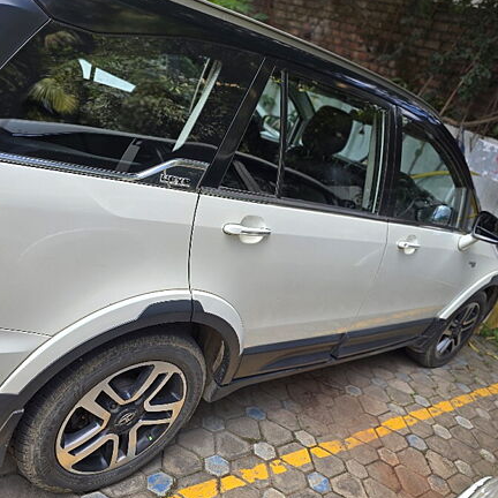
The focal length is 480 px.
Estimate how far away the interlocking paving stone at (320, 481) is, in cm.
237.3
